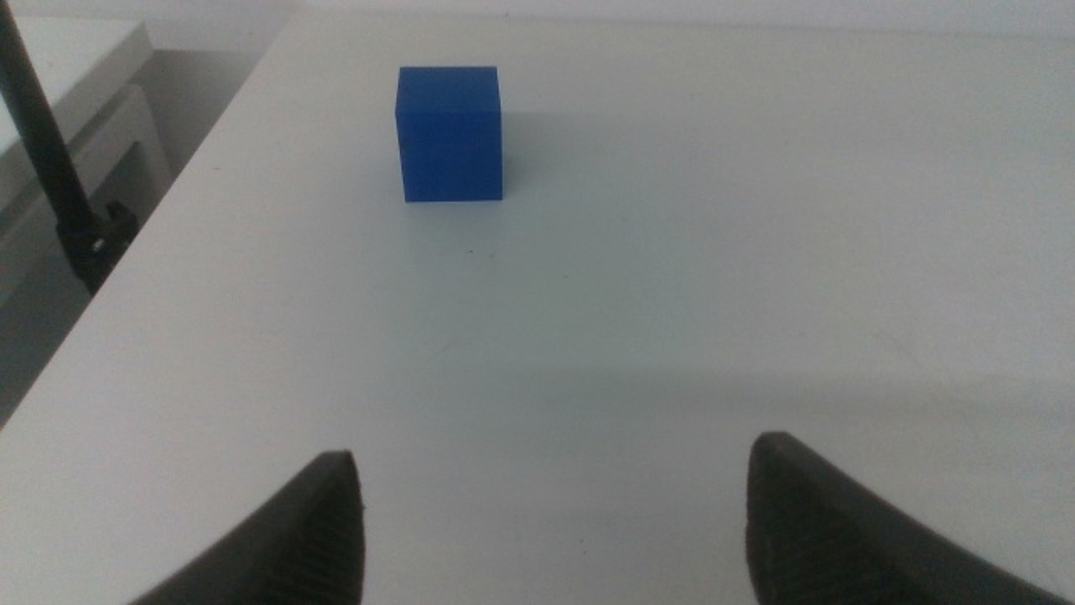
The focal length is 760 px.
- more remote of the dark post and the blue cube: the dark post
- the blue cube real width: 5.0 cm
